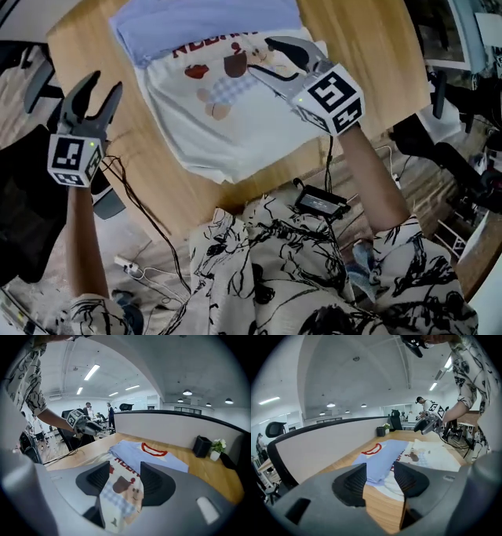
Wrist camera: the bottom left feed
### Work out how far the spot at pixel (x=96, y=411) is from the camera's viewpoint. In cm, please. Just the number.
530.0

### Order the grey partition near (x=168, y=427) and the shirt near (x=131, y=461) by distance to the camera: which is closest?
shirt

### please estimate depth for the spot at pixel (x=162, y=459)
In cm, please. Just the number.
27.9

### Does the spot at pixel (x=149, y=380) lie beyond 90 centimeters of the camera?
Yes

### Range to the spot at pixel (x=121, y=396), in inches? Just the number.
219.3

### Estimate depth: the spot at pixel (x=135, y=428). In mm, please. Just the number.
588

